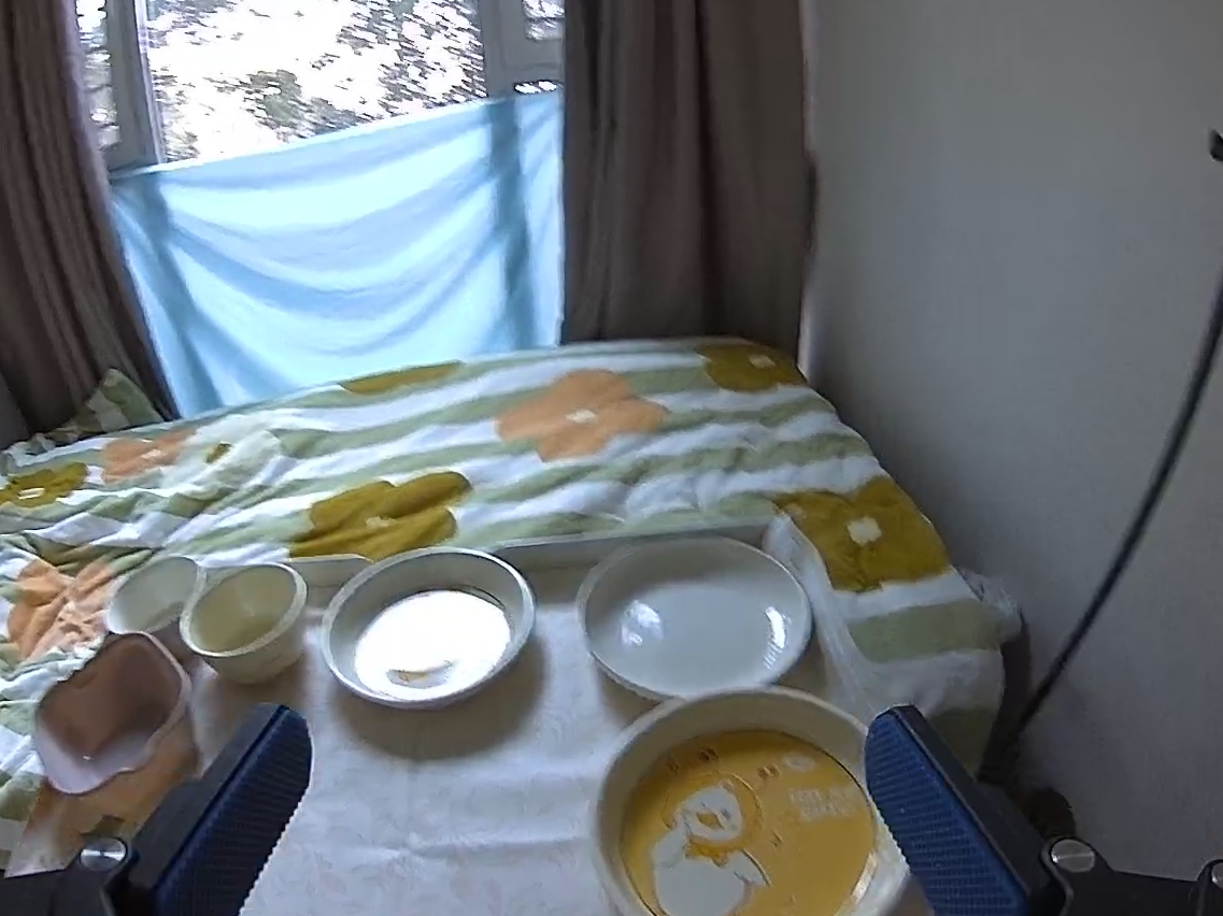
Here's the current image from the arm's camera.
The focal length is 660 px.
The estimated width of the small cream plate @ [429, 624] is 17.8 cm.
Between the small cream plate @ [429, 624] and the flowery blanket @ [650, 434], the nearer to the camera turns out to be the small cream plate.
